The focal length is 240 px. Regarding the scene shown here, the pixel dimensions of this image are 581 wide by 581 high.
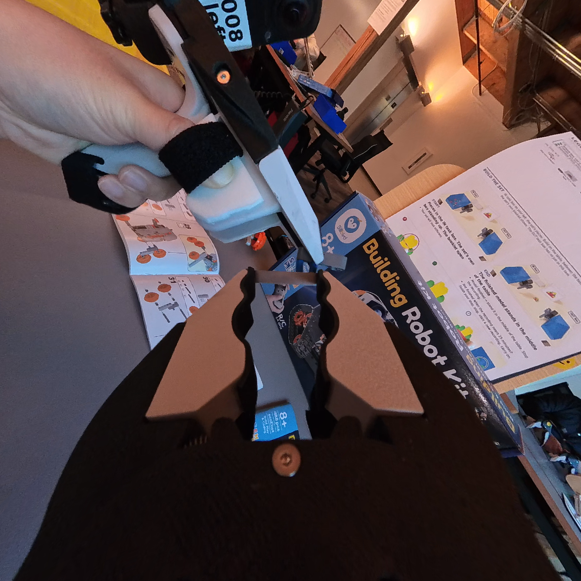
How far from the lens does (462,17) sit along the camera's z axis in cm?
443.2

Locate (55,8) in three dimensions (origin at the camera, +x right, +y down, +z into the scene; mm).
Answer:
(-367, -440, 380)

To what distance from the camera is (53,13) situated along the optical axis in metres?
0.383

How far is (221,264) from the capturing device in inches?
15.87

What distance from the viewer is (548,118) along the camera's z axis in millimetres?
4475

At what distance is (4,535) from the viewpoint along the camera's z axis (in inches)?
6.04

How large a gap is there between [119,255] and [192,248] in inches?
3.50

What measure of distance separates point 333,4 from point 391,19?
3876mm

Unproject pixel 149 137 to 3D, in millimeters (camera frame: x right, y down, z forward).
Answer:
(-66, -72, 114)

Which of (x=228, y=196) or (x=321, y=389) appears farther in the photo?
(x=228, y=196)

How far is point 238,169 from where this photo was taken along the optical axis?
12.9 centimetres

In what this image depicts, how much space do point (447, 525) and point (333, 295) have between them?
0.077 m

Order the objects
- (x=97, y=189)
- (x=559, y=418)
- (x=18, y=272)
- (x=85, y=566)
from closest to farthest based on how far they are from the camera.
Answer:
(x=85, y=566) → (x=97, y=189) → (x=18, y=272) → (x=559, y=418)

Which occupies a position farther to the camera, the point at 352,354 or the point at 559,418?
the point at 559,418

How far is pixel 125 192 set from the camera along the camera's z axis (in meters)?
0.145

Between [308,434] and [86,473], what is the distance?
349 mm

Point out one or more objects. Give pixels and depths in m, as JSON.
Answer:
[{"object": "thin grey rod", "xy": [283, 277], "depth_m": 0.148}, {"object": "printed sheet", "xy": [490, 260], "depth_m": 0.350}]

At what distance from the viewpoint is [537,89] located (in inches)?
168.61
